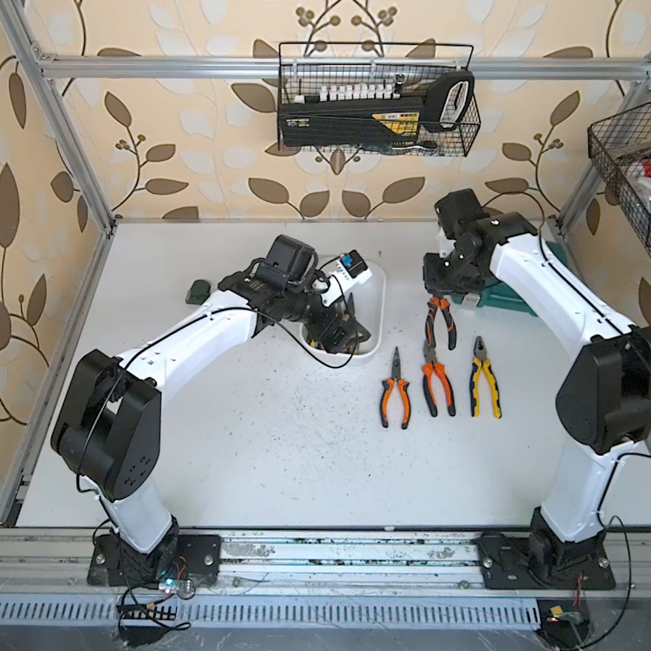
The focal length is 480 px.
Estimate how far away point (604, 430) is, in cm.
50.9
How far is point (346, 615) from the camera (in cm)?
71.4
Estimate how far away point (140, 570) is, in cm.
68.5
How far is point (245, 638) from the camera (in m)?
0.70
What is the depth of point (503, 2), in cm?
86.1
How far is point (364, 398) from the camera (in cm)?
93.5
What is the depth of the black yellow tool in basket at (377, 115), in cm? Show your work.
Actual span: about 11.2 cm
Endpoints: (374, 83), (380, 147)
Span in the image = sqrt((380 - 374)^2 + (147 - 83)^2) = 64 px
Distance = focal length * actual span / span in the image = 480 * 11.2 / 64 = 84.0 cm
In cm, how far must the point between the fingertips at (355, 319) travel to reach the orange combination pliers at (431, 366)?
23.0
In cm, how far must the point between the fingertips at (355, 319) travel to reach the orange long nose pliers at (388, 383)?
18.3
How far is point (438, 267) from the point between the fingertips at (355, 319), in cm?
16.7
